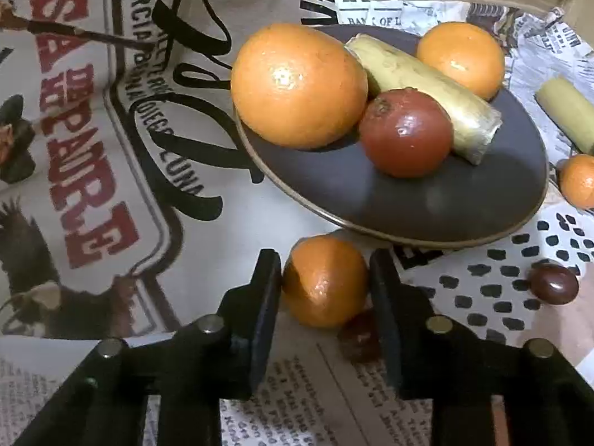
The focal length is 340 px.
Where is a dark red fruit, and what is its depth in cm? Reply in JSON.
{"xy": [405, 128], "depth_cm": 15.0}
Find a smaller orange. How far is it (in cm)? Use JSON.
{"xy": [581, 178], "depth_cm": 17.4}
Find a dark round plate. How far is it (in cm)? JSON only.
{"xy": [464, 203], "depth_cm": 16.6}
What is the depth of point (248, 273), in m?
0.137
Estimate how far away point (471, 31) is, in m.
0.202
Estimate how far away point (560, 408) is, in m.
0.047
